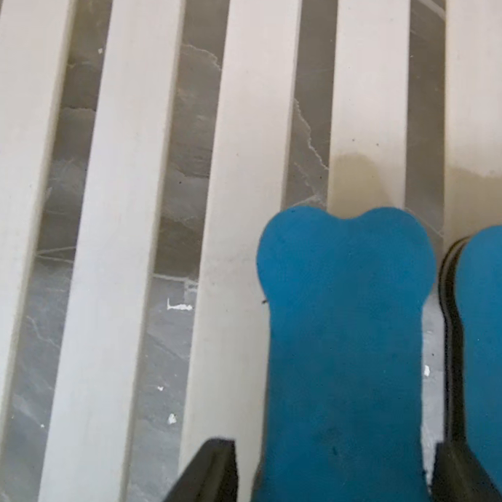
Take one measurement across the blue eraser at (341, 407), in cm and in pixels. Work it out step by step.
Actual span ≈ 3.0 cm
Edges: (265, 407), (421, 407)
Span in the image = 421 - 265 = 156 px
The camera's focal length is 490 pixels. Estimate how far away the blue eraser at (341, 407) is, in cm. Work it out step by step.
Depth = focal length × actual span / span in the image = 490 × 3.0 / 156 = 9.4 cm
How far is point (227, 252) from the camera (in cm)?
12.5
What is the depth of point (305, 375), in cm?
9.6
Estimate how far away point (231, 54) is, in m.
0.13
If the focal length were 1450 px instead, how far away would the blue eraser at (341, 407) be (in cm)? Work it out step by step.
Depth = focal length × actual span / span in the image = 1450 × 3.0 / 156 = 27.9 cm
